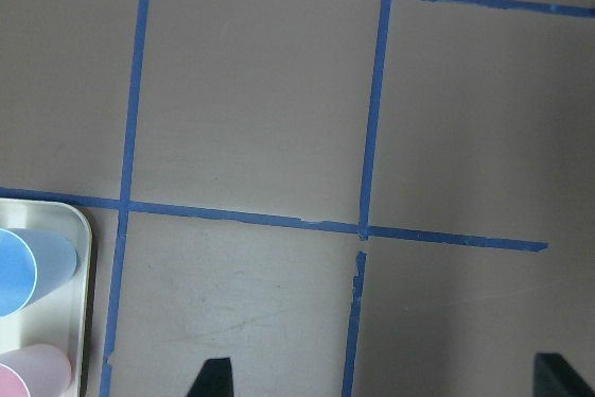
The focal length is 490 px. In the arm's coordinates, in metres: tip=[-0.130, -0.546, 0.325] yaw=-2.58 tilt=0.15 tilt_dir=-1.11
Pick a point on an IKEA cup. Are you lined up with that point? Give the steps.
IKEA cup: at (38, 259)
Going straight down, the gripper lands at: (353, 260)
Error right in the image: about -0.265 m
Error up in the image: about 0.014 m
Image right, in the arm's axes = (cos(yaw), sin(yaw)) = (cos(-2.58), sin(-2.58)) = (-0.846, -0.533)
Image up, in the arm's axes = (-sin(yaw), cos(yaw)) = (0.533, -0.846)
Move = error right * image right + error up * image up = -0.265 * (-0.846, -0.533) + 0.014 * (0.533, -0.846) = (0.232, 0.129) m
Target = tip + move = (-0.130, -0.546) + (0.232, 0.129) = (0.102, -0.417) m
Distance to move = sqrt(0.232^2 + 0.129^2) = 0.265 m
Lined up (within 0.02 m)? 0.265 >= 0.02, so no
